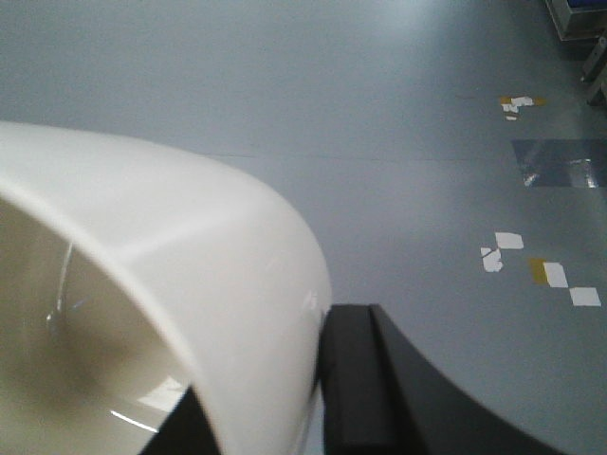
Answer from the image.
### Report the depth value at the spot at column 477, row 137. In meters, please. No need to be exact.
1.5 m.

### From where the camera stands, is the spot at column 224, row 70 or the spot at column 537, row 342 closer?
The spot at column 537, row 342.

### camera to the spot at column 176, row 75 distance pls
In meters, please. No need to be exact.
1.6 m.

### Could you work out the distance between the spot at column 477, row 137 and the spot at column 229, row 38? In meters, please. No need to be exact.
0.9 m.

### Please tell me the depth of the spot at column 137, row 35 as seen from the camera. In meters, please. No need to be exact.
1.7 m.

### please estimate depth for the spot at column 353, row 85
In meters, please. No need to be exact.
1.6 m.

